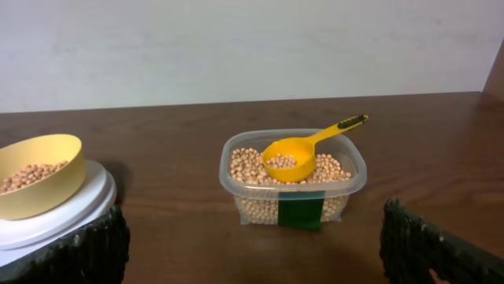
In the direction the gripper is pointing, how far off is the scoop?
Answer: About 20.7cm, forward only.
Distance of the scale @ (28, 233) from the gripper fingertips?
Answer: I estimate 29.1cm.
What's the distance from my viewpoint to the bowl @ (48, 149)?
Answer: I'd estimate 33.2cm.
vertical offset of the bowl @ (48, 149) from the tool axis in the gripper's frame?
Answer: It's 7.7cm down in the gripper's frame.
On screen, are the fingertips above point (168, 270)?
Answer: Yes.
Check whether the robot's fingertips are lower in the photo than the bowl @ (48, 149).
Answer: Yes.
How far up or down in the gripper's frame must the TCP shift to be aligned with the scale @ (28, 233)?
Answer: It's 12.6cm down in the gripper's frame.
